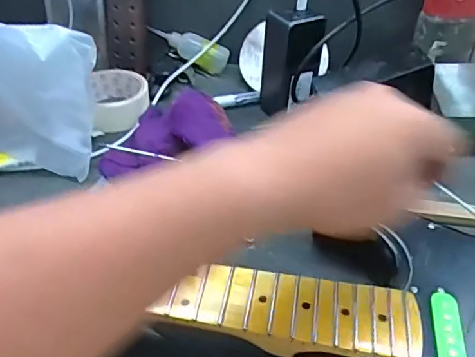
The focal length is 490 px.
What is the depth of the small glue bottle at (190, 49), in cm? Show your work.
Opposite edges: (148, 26), (226, 65)
Real size ≈ 12.3 cm
Size in pixels = √((226 - 148)² + (65 - 26)²) = 87 px
Distance from the camera = focal length · real size / size in pixels = 490 · 12.3 / 87 = 69.3 cm
